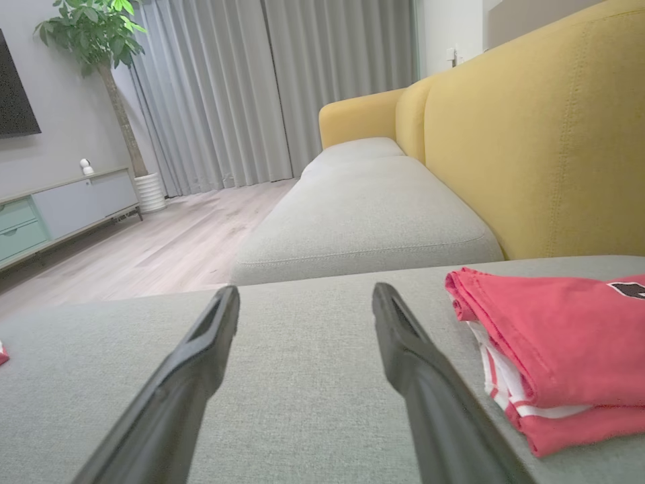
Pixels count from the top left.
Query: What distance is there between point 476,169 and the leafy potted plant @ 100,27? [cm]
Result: 339 centimetres.
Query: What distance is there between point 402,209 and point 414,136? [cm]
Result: 104 centimetres.
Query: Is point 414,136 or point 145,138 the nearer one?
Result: Point 414,136.
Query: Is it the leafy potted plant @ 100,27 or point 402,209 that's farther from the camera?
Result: The leafy potted plant @ 100,27.
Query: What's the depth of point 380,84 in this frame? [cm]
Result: 354 centimetres.
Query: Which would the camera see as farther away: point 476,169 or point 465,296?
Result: Point 476,169.
